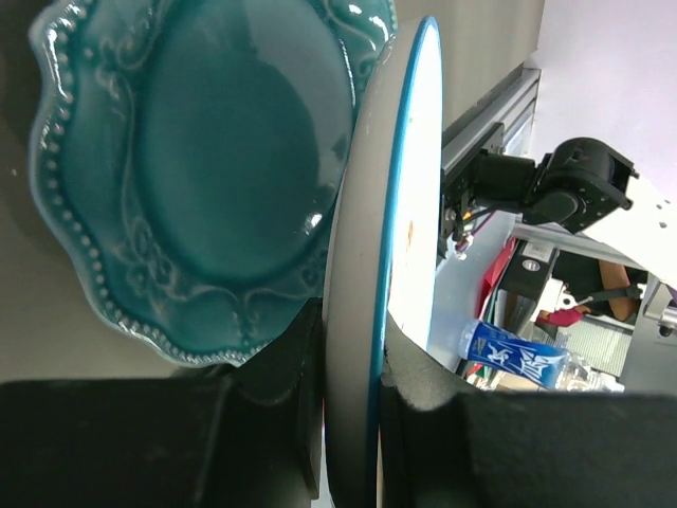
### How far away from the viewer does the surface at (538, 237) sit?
The range from the camera to the surface at (538, 237) is 30.9 inches.

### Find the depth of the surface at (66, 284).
The picture puts the surface at (66, 284) at a depth of 5.5 inches.

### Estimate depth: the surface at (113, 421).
The camera sees the surface at (113, 421) at a depth of 1.3 inches.

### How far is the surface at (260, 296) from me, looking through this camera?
From the viewpoint of this photo, the surface at (260, 296) is 8.2 inches away.

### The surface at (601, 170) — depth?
In camera coordinates, the surface at (601, 170) has a depth of 15.2 inches.

